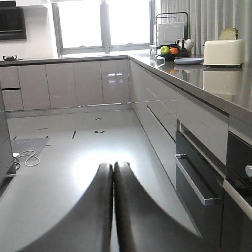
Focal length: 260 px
(1) how wide the toaster at (223, 52) is?
(A) 0.07 meters (B) 0.51 meters (C) 0.14 meters (D) 0.26 meters
Solution: (C)
(2) How much length does the toaster at (223, 52) have?
(A) 0.45 meters (B) 0.89 meters (C) 1.76 meters (D) 0.23 meters
Solution: (D)
